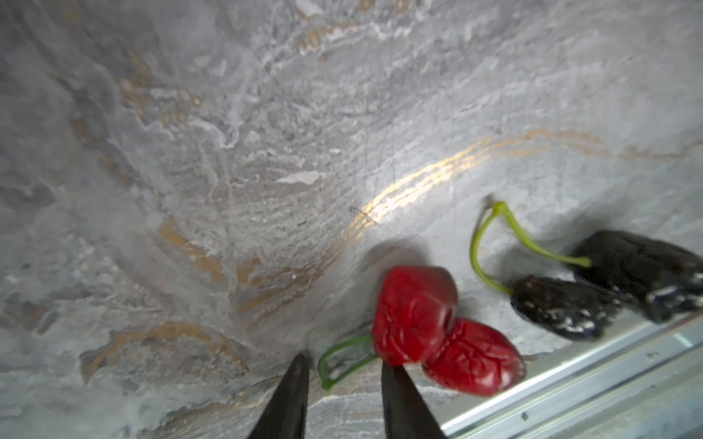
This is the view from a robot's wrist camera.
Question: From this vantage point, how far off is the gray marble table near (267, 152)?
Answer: 2.7 in

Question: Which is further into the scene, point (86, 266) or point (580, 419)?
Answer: point (580, 419)

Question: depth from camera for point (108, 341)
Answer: 3.2 in

